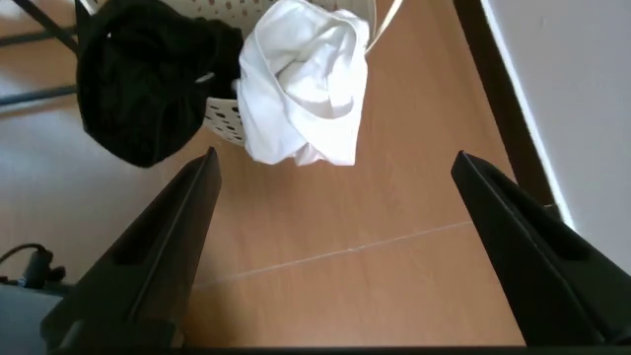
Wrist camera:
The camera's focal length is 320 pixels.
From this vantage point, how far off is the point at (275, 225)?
Depth: 720 mm.
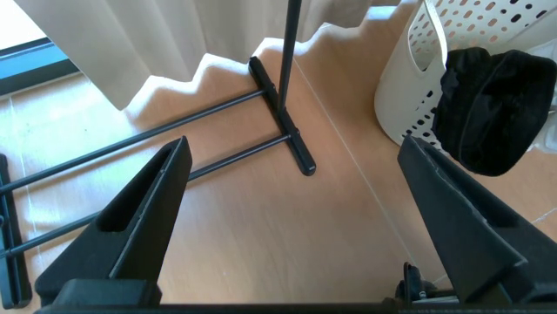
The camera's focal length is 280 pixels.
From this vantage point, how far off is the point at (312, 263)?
Depth: 733 mm.
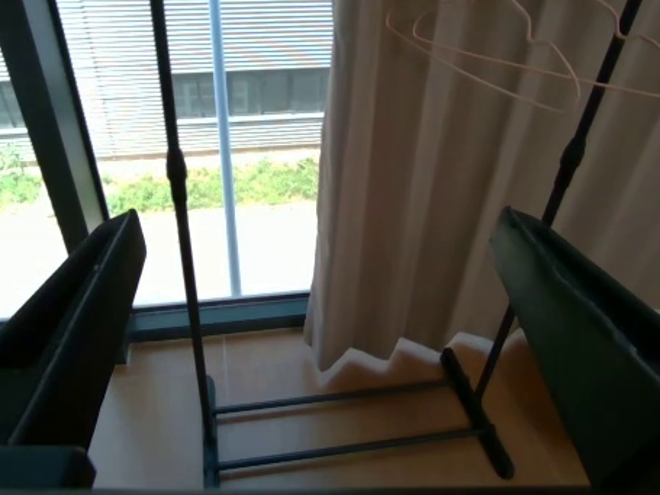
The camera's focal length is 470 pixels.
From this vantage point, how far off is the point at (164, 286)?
Depth: 1517 mm.
